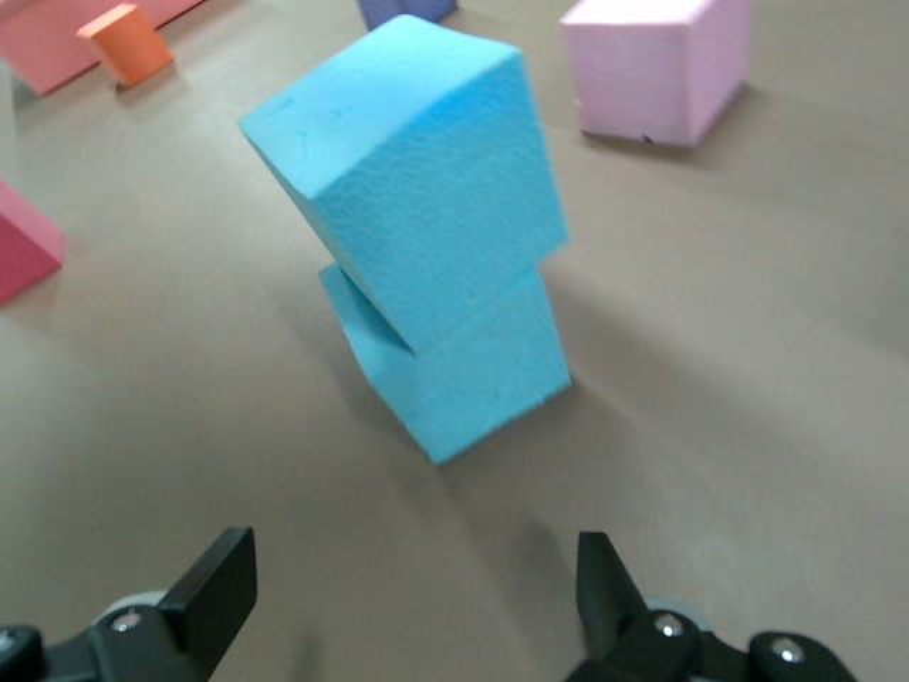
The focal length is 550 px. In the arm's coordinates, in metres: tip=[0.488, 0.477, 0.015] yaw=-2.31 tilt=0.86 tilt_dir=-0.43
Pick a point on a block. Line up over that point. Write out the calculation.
Block: pixel (658, 64)
Where the gripper would land: (448, 566)
Gap right in the image ≈ 0.117 m
Gap up in the image ≈ 0.198 m
Image right, in the arm's axes = (cos(yaw), sin(yaw)) = (cos(-2.31), sin(-2.31)) = (-0.674, -0.739)
Image up, in the arm's axes = (-sin(yaw), cos(yaw)) = (0.739, -0.674)
Move = gap right * image right + gap up * image up = 0.117 * (-0.674, -0.739) + 0.198 * (0.739, -0.674) = (0.067, -0.220) m
Goal = tip + move = (0.488, 0.477) + (0.067, -0.220) = (0.555, 0.257) m
Distance to move = sqrt(0.067^2 + (-0.220)^2) = 0.230 m
Lined up before moving (within 0.02 m)? 0.230 >= 0.02, so no
